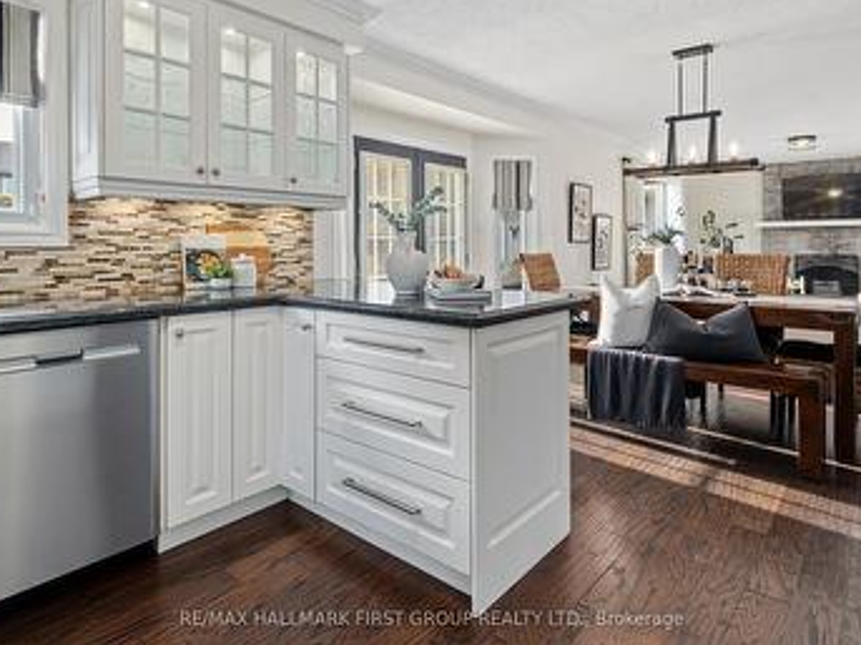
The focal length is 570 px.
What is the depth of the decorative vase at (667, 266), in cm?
412.5
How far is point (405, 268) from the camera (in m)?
2.375
